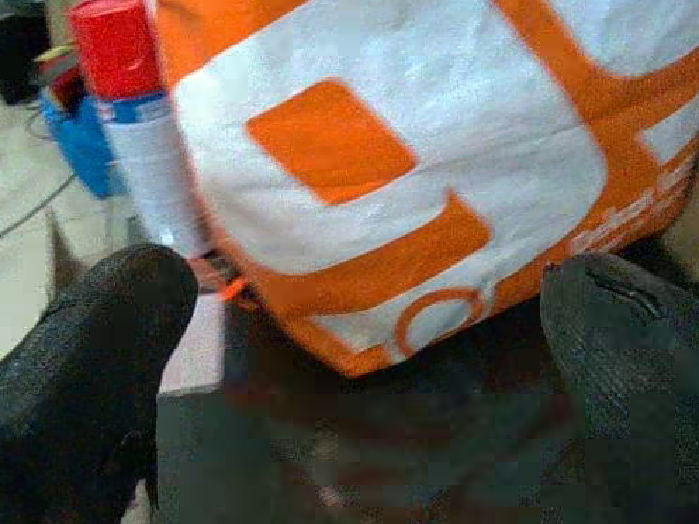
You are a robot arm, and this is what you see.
The camera sees the spot at pixel (161,51) at a depth of 26.7 centimeters.
The distance from the spot at pixel (252,23) to the spot at pixel (649,240) is 30.8 centimeters.
The distance separating the spot at pixel (405,159) and the spot at pixel (629,383) is roughly 18.8 centimeters.
The front-to-back separation from the spot at pixel (252,23) back to the spot at pixel (405,159) is 3.5 centimeters.
Looking through the camera, the spot at pixel (629,383) is about 7.7 centimeters away.
The spot at pixel (649,240) is at a depth of 39.4 centimeters.
In camera coordinates, the spot at pixel (422,317) has a depth of 31.2 centimeters.
Measured point to point, the spot at pixel (161,51) and the spot at pixel (422,317) are 19.1 centimeters apart.
